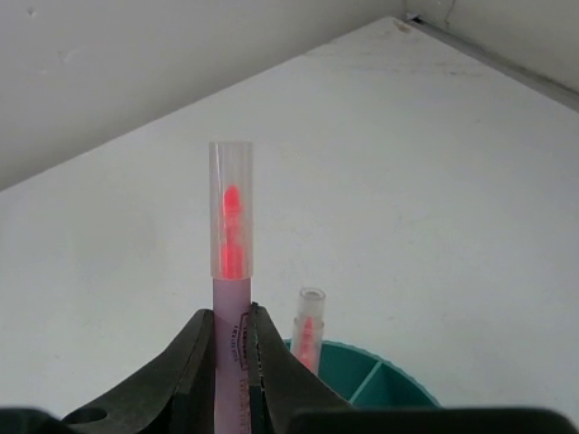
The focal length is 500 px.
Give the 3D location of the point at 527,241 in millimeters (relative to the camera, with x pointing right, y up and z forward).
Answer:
(161, -17, 351)

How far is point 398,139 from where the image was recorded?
481mm

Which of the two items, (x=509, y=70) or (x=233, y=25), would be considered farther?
(x=233, y=25)

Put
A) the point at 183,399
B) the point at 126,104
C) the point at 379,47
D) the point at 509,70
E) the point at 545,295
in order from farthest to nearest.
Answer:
the point at 126,104
the point at 379,47
the point at 509,70
the point at 545,295
the point at 183,399

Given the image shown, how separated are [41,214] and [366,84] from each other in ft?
1.329

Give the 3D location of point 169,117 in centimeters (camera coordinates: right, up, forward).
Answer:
(-16.0, 13.2, 66.6)

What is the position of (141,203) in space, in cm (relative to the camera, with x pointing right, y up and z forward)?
(-15.8, 1.5, 52.6)

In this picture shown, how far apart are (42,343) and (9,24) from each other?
0.408 m

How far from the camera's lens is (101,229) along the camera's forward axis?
0.509 metres

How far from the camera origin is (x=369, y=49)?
2.103ft

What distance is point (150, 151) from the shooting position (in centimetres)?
61.0

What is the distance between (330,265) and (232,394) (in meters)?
0.250

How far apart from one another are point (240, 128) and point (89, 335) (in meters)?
0.295

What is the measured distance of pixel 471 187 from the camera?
0.406 metres

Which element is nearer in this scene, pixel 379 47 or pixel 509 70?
pixel 509 70

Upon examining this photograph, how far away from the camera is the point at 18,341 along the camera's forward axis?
0.416m

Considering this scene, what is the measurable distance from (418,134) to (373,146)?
4.2 cm

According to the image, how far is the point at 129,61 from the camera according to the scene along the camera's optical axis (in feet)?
2.162

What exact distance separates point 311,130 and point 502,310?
287 millimetres

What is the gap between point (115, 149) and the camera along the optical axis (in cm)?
63.9

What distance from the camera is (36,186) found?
2.076ft

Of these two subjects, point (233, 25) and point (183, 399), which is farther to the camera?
point (233, 25)

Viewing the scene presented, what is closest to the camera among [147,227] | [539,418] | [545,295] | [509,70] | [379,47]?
[539,418]
